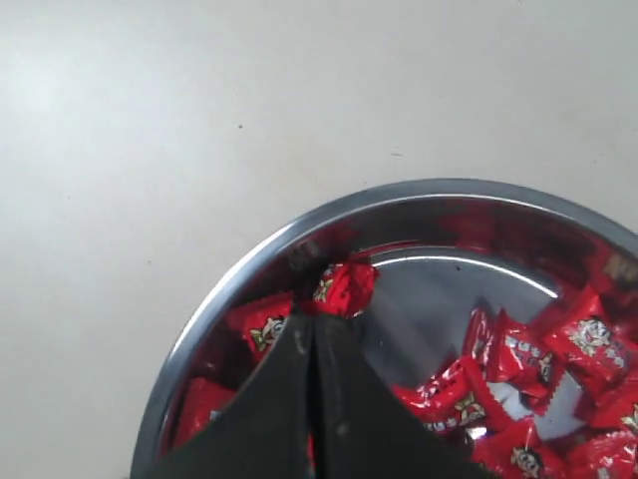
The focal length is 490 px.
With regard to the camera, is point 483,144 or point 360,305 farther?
point 483,144

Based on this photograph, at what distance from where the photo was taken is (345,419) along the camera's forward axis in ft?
0.24

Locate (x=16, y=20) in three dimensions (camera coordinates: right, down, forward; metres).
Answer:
(-0.152, -0.100, 0.250)

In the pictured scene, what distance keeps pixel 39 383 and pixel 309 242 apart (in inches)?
5.30

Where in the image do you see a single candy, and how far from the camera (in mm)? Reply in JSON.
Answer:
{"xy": [343, 287], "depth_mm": 198}

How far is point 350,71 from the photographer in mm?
238

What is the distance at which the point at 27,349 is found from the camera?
0.22 m

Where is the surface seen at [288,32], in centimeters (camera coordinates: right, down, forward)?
(-1.4, -9.2, 24.3)

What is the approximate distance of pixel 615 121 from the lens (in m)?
0.23

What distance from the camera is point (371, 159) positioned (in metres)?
0.23

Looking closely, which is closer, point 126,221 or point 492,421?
point 492,421

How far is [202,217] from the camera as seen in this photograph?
0.23m

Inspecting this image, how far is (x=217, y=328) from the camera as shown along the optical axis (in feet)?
0.60

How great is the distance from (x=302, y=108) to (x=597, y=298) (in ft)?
0.49

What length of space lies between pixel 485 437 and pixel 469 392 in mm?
17

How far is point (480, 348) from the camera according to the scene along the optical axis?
0.653 feet

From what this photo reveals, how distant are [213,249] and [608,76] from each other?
0.20 metres
